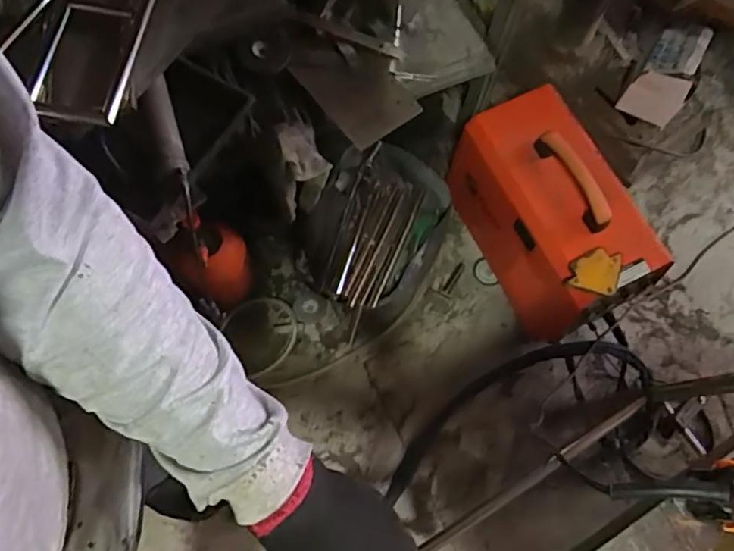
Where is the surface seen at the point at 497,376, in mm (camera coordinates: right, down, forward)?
(302, 233, 1347)

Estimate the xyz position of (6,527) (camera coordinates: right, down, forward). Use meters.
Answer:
(-0.171, 0.119, 0.274)

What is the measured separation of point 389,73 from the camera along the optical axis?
1.115 m

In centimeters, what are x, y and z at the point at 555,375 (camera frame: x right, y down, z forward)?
(44.1, 23.4, 136.0)

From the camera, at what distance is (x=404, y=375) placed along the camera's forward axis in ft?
4.511

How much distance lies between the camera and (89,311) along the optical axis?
30.8cm

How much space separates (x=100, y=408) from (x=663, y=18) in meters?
1.682

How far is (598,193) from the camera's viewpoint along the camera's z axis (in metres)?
1.081

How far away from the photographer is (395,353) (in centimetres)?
138.5

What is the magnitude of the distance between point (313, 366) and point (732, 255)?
1.097 meters

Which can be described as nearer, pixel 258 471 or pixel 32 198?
pixel 32 198

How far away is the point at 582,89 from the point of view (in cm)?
159.9

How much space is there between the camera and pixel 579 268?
1041 millimetres

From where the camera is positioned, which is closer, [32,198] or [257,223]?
[32,198]

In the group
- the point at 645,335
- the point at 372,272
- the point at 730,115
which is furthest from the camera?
the point at 730,115

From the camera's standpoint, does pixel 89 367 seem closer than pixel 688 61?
Yes

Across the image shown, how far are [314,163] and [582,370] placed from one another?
81.4cm

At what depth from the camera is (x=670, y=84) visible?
1.324 m

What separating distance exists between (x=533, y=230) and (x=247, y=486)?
0.916m

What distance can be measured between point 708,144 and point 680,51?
15.15 inches

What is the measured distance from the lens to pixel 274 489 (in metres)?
0.342

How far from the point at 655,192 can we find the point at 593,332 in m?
0.479

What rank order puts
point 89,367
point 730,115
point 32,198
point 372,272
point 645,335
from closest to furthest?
point 32,198
point 89,367
point 372,272
point 645,335
point 730,115
